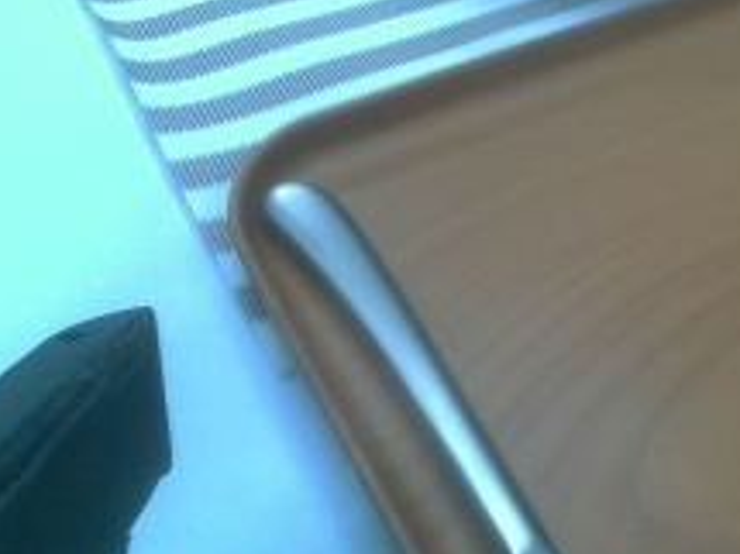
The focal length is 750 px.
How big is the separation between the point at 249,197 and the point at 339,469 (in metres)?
0.069

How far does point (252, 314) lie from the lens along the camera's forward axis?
0.578ft

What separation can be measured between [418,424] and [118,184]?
0.336ft

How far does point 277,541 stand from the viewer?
147mm

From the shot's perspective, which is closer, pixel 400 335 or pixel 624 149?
pixel 400 335

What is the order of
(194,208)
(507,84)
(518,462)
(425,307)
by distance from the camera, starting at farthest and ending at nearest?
(507,84) → (194,208) → (425,307) → (518,462)

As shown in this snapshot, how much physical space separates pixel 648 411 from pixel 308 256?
0.280 ft

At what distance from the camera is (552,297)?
176mm

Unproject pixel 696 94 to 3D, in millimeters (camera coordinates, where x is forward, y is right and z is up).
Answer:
(218, 98, 55)

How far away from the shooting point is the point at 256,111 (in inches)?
8.51

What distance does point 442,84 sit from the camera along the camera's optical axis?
0.207 metres

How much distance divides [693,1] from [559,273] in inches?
4.66

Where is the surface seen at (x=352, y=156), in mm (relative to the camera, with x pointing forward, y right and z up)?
(200, -4, 32)

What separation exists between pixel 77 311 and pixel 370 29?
127 millimetres

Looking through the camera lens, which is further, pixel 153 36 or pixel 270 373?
pixel 153 36

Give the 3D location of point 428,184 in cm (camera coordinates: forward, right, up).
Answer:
(19.6, 1.6, 2.4)

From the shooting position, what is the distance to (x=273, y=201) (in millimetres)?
187

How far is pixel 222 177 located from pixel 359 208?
0.128 feet

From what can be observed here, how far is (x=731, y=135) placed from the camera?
20.9cm

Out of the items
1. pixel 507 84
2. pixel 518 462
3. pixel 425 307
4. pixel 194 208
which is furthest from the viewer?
pixel 507 84

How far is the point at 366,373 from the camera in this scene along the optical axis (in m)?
0.164

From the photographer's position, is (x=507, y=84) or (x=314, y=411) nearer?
(x=314, y=411)

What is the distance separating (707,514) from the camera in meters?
0.147
